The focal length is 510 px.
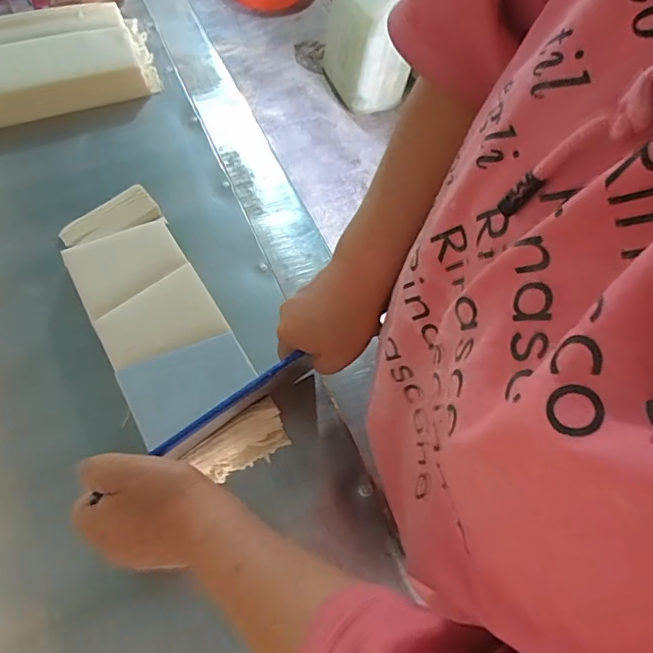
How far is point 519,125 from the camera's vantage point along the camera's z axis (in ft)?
0.696

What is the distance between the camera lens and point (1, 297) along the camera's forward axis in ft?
1.626

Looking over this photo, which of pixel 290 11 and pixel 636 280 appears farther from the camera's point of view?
pixel 290 11

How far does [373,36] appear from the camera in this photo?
4.826ft

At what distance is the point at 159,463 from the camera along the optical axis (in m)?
0.345

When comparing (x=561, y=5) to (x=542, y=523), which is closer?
(x=542, y=523)

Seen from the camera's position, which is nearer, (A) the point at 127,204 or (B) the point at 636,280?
(B) the point at 636,280

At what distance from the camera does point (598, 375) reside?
0.162 metres

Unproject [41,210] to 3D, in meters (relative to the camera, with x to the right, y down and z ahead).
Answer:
(-0.324, -0.132, 0.538)

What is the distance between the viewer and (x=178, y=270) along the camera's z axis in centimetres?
48.4

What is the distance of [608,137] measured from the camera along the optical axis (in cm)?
18.1

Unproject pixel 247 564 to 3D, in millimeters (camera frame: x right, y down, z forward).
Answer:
(-46, 133, 301)

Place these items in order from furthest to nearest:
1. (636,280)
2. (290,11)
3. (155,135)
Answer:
(290,11), (155,135), (636,280)

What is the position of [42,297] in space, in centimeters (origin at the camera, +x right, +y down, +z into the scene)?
(-29.9, -3.1, 50.6)

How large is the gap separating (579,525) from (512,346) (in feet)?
0.216

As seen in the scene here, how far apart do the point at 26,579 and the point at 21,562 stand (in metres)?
0.013

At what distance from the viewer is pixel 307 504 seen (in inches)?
17.90

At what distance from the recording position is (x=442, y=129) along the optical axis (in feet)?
1.122

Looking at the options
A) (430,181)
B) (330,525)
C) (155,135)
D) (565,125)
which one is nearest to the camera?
(565,125)

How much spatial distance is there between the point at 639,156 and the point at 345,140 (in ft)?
5.372

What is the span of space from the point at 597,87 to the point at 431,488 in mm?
227

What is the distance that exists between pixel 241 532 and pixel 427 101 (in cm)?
30.0

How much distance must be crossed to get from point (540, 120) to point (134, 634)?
0.422 m
